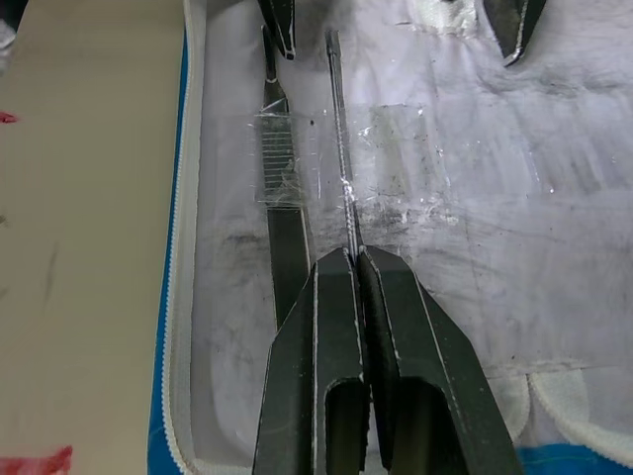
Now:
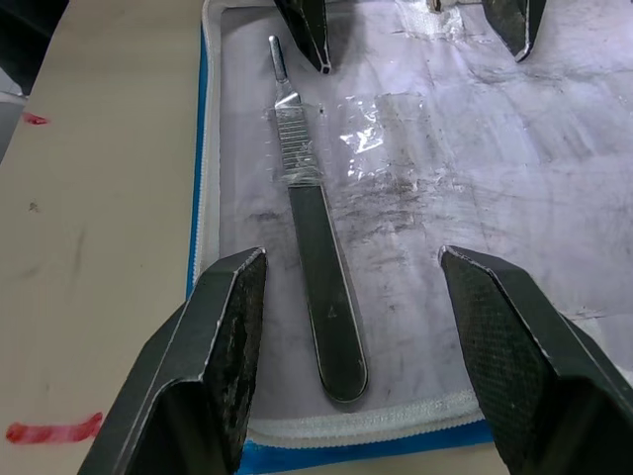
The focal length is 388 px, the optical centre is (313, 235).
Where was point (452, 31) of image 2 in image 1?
[463, 25]
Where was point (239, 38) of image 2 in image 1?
[227, 22]
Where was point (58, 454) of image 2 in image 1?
out of view
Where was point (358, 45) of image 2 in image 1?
[358, 36]
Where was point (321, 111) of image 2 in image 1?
[312, 122]
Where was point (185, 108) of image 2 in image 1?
[164, 110]
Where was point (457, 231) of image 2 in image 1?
[445, 267]
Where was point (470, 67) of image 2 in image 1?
[478, 72]
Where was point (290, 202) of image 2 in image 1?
[268, 227]
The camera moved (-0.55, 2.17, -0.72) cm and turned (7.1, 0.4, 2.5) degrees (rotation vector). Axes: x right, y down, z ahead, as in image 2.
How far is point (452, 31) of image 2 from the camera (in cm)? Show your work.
Same point in image 1: (463, 25)
Lens distortion: small
Corrected for the turn = (463, 25) rotated by (-7.1, -0.4, -2.5) degrees = (444, 78)
Parallax in y = 78 - 31 = 47 px
Pixels from centre = 78 - 235 = -157 px
Depth = (focal length * move down - pixels from centre * move ahead) / parallax = (388 * 2.17 - (-157) * (-0.72)) / 47 = (841.96 - 113.04) / 47 = 728.92 / 47 = 15.5 cm
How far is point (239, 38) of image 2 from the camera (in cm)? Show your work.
Same point in image 1: (227, 22)
Lens distortion: small
Corrected for the turn = (227, 22) rotated by (-7.1, -0.4, -2.5) degrees = (221, 84)
Parallax in y = 84 - 38 = 46 px
Pixels from centre = 84 - 235 = -151 px
Depth = (focal length * move down - pixels from centre * move ahead) / parallax = (388 * 2.17 - (-151) * (-0.72)) / 46 = (841.96 - 108.72) / 46 = 733.24 / 46 = 15.9 cm
